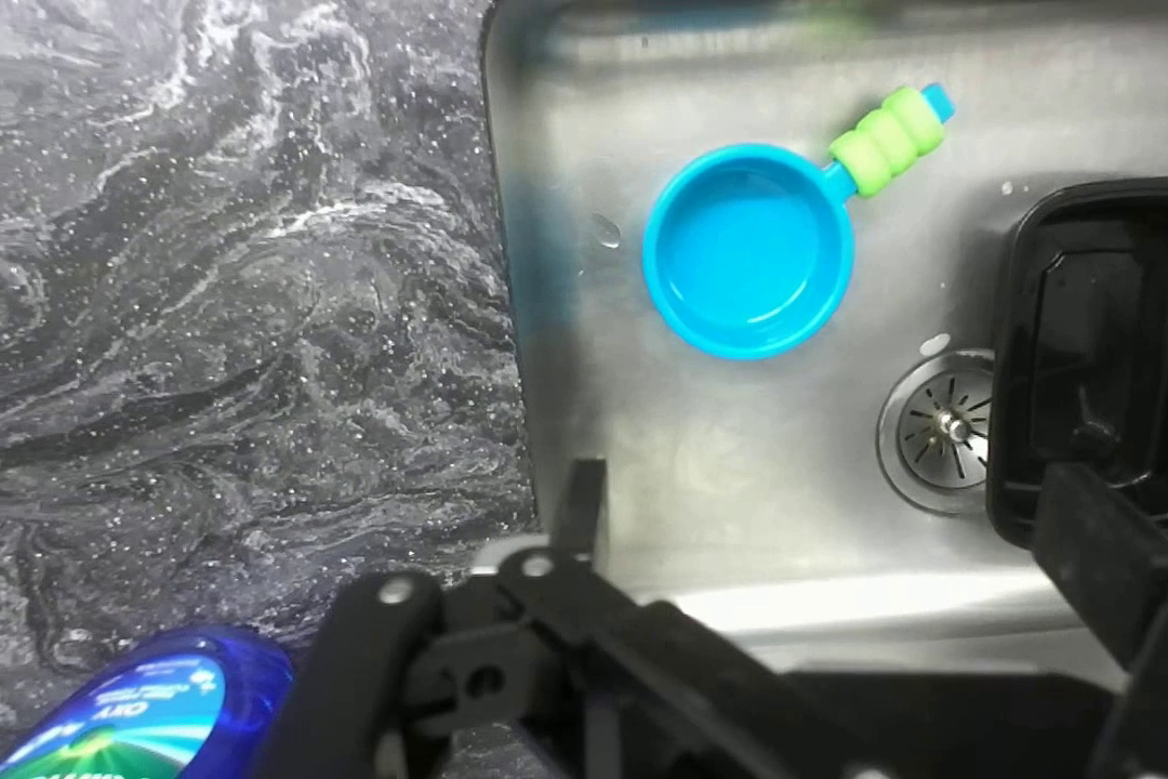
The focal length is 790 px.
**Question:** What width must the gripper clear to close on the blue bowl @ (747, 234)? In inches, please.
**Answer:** I'd say 4.7 in.

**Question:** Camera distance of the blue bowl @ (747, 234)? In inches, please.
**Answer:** The depth is 18.5 in.

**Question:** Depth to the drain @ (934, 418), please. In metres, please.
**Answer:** Estimated at 0.523 m.

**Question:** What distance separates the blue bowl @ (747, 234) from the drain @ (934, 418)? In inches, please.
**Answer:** ~7.0 in

